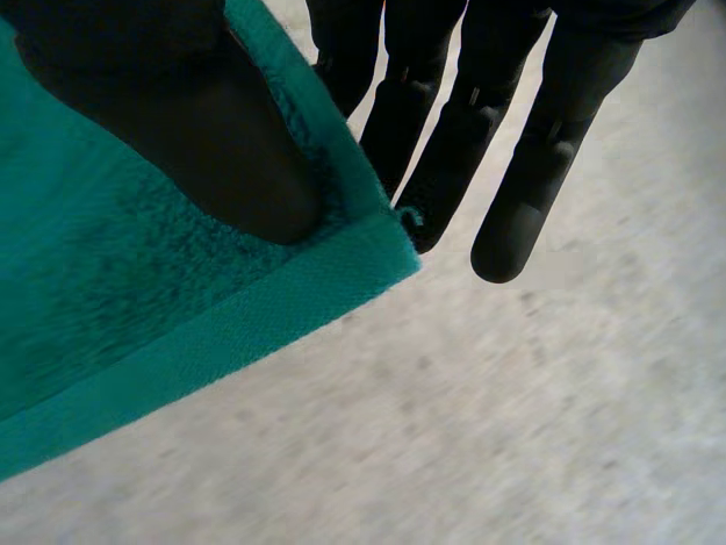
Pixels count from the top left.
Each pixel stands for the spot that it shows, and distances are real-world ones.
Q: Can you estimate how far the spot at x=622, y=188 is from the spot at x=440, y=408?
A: ~489 mm
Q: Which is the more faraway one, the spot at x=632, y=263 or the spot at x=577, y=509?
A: the spot at x=632, y=263
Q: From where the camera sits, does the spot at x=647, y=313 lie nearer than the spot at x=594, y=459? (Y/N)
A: N
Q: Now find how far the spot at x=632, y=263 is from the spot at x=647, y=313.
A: ~80 mm
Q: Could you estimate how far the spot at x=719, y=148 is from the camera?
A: ~869 mm
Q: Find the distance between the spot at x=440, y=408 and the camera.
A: ~546 mm
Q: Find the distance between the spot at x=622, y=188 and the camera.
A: ~748 mm
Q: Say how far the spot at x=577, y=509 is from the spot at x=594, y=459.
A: ~68 mm
